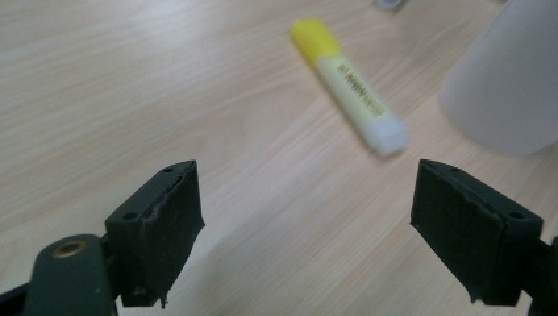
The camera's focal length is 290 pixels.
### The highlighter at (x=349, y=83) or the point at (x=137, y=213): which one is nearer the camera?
the point at (x=137, y=213)

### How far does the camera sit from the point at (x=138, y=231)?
roughly 6.4 centimeters

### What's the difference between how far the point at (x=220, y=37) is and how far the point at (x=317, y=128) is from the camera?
roughly 3.0 centimeters

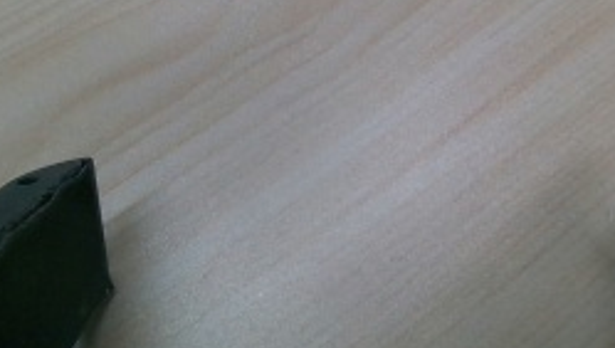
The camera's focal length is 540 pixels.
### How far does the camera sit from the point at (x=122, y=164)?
roughly 11.0 centimeters

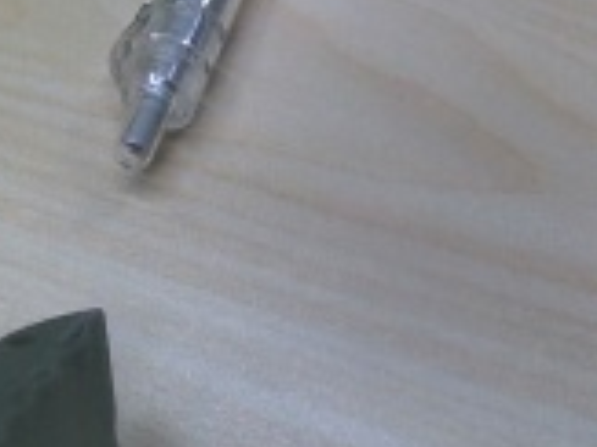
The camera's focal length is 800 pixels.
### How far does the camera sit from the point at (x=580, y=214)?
roughly 11.9 centimeters

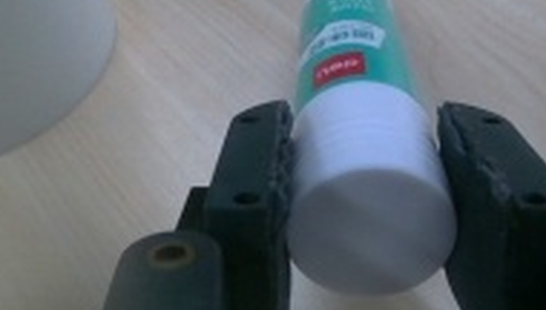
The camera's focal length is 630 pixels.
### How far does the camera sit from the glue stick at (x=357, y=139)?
roughly 9.2 centimeters

